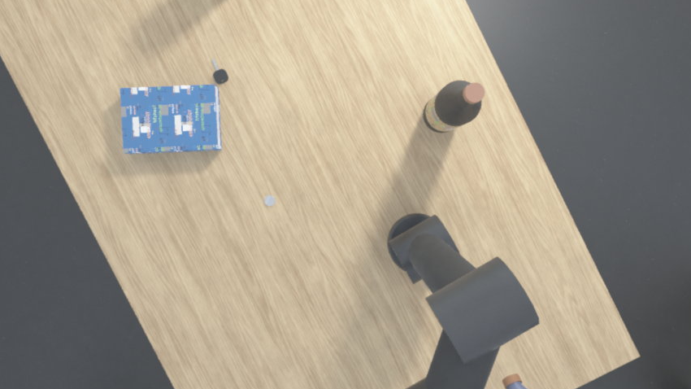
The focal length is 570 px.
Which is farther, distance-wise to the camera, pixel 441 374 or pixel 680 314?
pixel 680 314

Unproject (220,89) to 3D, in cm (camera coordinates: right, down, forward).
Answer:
(-25.4, -21.3, 116.7)

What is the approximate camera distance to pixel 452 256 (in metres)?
0.827

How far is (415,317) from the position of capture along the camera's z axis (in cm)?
118.2

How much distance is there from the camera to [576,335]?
3.885 ft

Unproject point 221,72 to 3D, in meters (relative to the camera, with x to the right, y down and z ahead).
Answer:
(-0.251, -0.248, 1.163)

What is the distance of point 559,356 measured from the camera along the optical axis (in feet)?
3.888

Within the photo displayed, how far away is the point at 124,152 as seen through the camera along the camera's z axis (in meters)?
1.137

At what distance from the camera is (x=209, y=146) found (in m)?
1.137

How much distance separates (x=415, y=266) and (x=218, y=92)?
543mm

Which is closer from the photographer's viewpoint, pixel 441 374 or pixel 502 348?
pixel 441 374

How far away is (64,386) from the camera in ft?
6.404

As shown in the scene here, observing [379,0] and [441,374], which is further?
[379,0]

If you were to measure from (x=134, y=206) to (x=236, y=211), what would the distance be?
20.9cm

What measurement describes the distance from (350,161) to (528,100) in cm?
99.9

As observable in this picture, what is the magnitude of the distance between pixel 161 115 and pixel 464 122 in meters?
0.590

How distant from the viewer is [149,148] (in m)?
1.137
